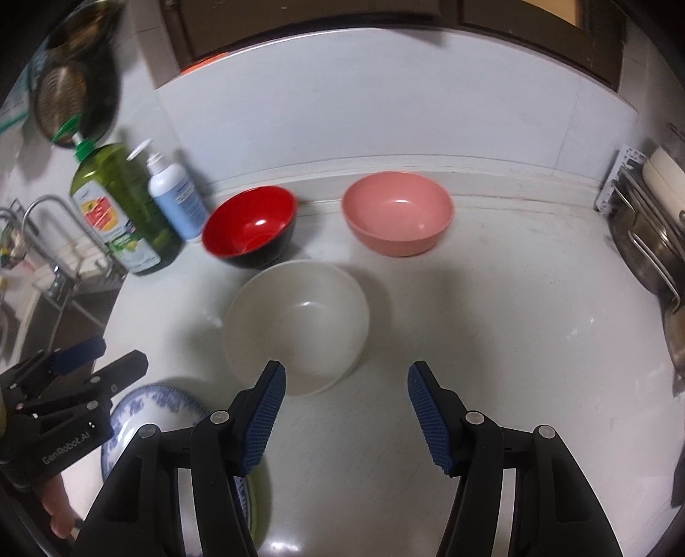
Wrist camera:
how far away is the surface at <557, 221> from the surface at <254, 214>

18.5 inches

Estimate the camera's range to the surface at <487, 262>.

11.4 inches

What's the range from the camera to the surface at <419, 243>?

10.1 inches

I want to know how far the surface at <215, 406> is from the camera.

9.1 inches

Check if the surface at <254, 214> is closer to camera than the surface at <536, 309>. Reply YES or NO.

NO

